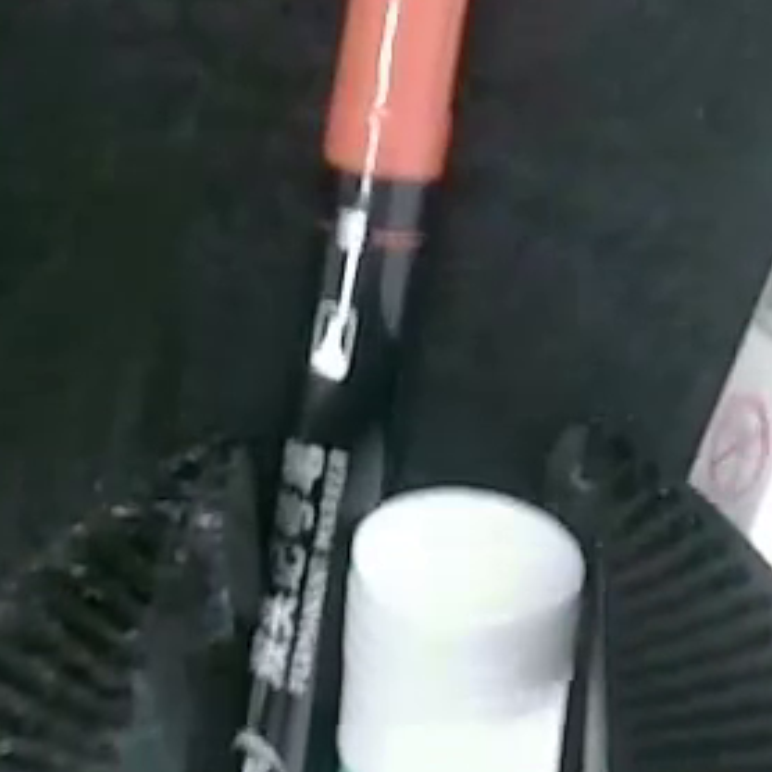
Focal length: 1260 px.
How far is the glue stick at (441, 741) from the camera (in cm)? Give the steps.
Physical size ≈ 1.9 cm
Edges: (338, 736), (560, 748)
Size in the image = √((560 - 338)² + (748 - 736)²) = 222 px
Depth = focal length · physical size / size in the image = 1260 · 1.9 / 222 = 10.8 cm
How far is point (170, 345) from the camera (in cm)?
11.7
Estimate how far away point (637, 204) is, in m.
0.115
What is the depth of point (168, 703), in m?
0.104
